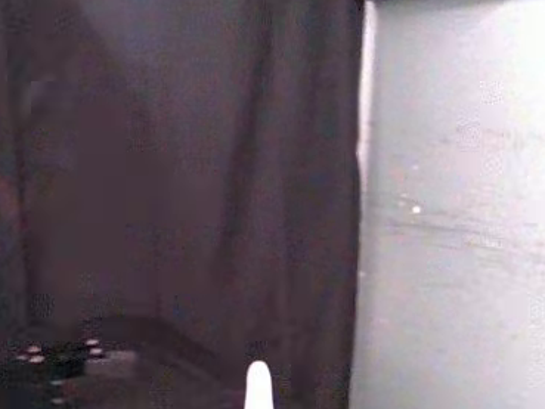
From the viewpoint of this photo, the spot at pixel x=73, y=298 is 826 mm away.
Measured in 3D, the distance from the spot at pixel x=259, y=298 to the spot at pixel x=123, y=87 is 378 mm.
The spot at pixel x=361, y=203 lies at roughly 905 mm from the camera.
The distance between the lens and the spot at pixel x=232, y=130 is 864 mm.
